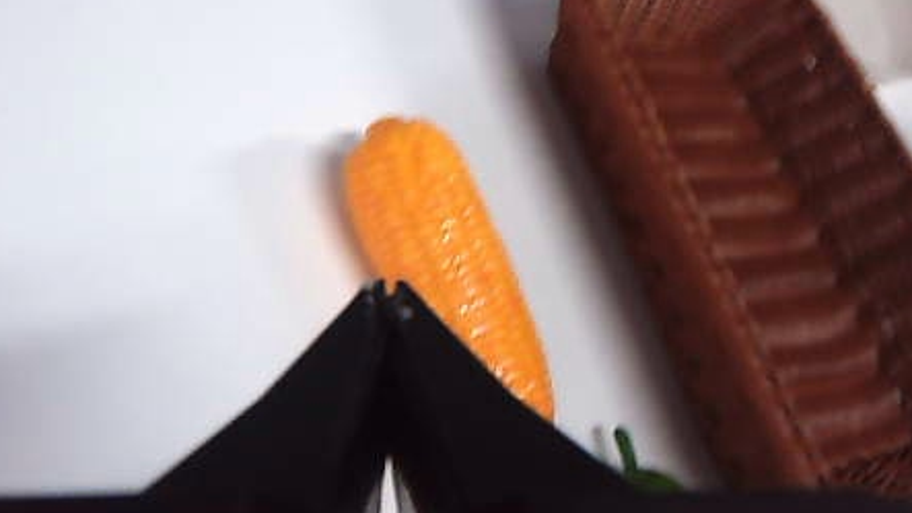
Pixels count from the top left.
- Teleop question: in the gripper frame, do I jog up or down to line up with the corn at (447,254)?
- You'd move down.
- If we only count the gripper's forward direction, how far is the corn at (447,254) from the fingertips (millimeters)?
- Around 184 millimeters forward.
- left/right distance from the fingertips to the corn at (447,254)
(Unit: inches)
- 0.8 inches right, approximately.
